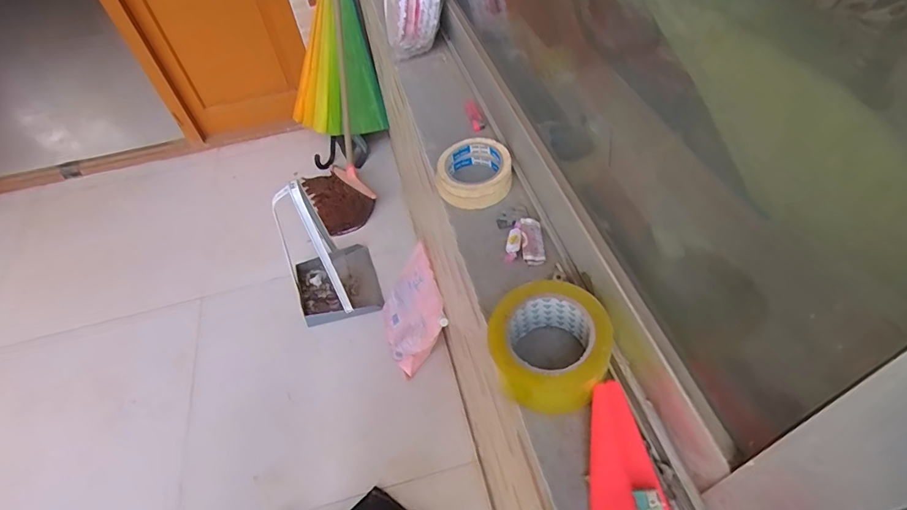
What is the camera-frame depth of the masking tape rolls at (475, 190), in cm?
64.5
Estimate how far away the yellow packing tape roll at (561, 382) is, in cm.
44.1
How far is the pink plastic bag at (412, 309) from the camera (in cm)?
136.8
